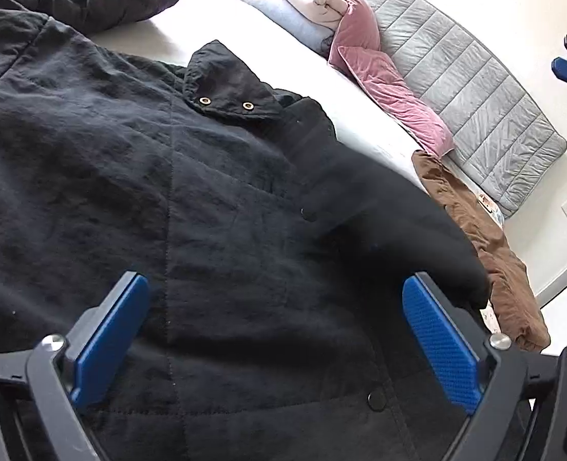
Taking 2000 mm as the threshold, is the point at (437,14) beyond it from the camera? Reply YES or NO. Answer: NO
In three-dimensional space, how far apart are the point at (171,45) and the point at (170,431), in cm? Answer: 40.0 cm
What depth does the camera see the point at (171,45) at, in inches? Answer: 13.0 in
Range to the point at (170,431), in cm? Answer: 9.9 cm
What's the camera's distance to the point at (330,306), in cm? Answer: 20.9 cm
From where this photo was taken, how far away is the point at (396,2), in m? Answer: 1.387 m
